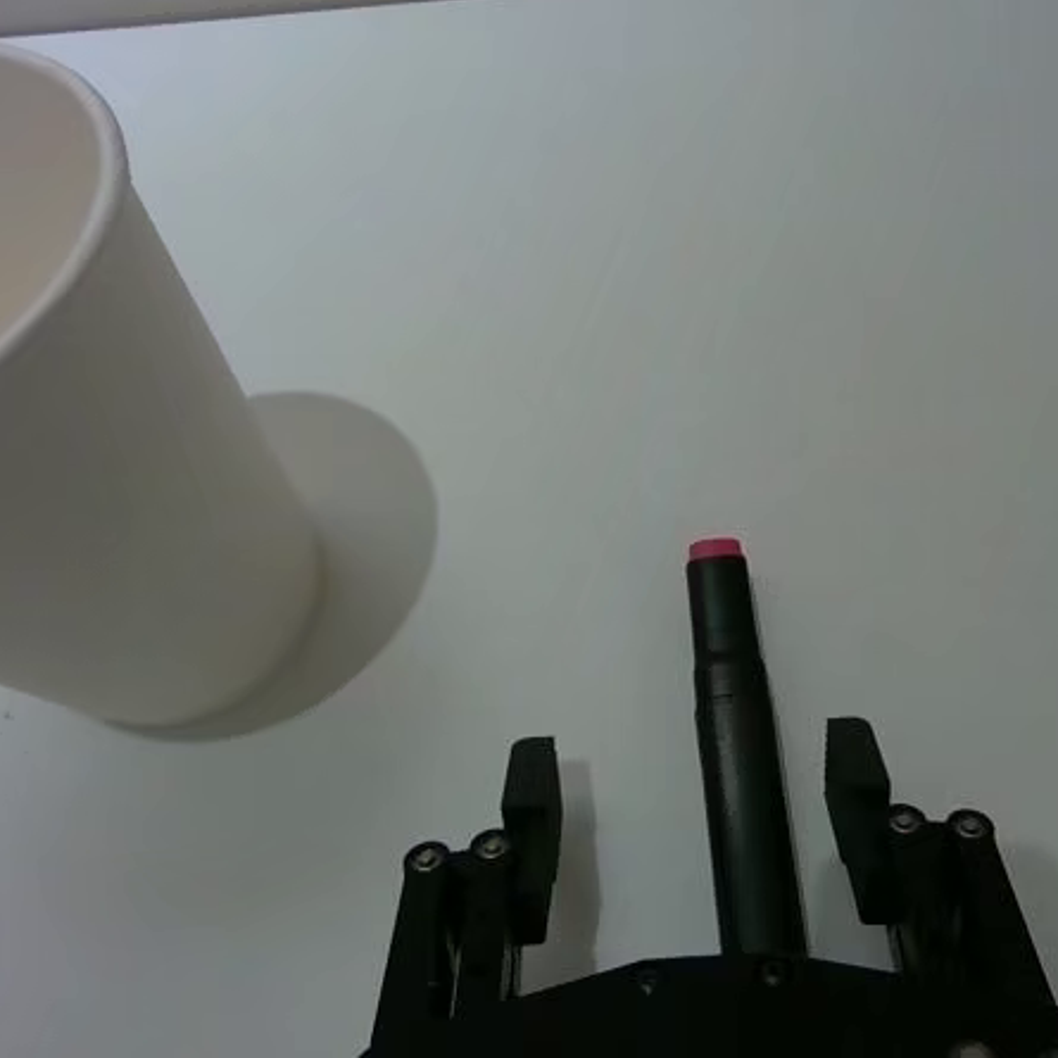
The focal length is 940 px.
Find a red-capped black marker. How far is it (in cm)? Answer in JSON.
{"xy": [757, 890], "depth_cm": 17.7}
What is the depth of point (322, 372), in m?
0.26
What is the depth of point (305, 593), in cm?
21.9
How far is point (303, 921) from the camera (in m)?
0.20
